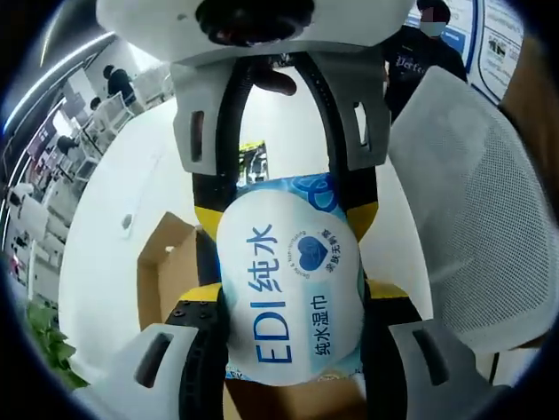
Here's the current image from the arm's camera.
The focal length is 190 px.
ok so pixel (309, 191) and pixel (161, 202), which one is further away from the camera in this shot
pixel (161, 202)

Tell me how far it is between pixel (181, 316) and pixel (161, 202). Give it in centimetres.
roughly 36.2 cm

Checking: how far is pixel (164, 116) from my camera right now (centimetres)?
roughly 60.0 cm

I'm trying to tell which is farther from the camera, pixel (181, 316) or pixel (236, 142).
pixel (236, 142)

Where along the depth axis is pixel (268, 182), counting from the camera (centimetres)?
roughly 11.2 cm

